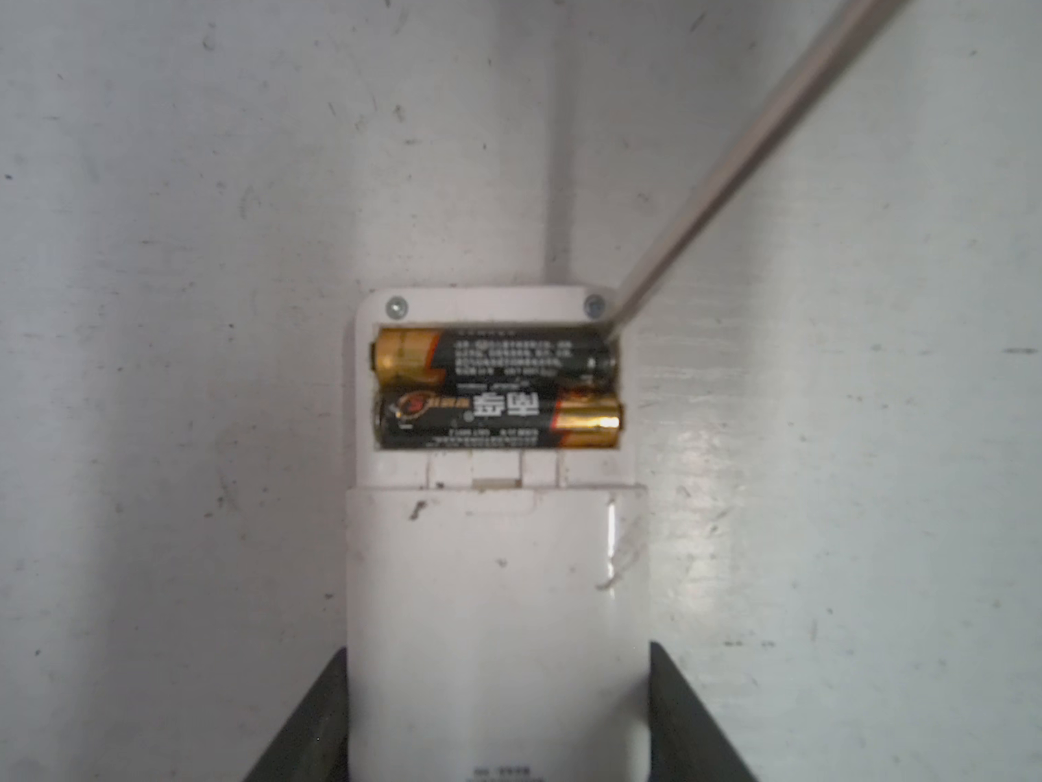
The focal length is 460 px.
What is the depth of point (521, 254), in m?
0.097
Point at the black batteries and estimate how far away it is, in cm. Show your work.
Position in the image: (494, 386)
Edges: (495, 326), (495, 449)
Size in pixels = 449 - 326 = 123 px
True size ≈ 2.1 cm
Depth = focal length · true size / size in pixels = 460 · 2.1 / 123 = 7.9 cm
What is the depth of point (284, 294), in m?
0.098
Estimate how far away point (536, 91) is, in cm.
9.6
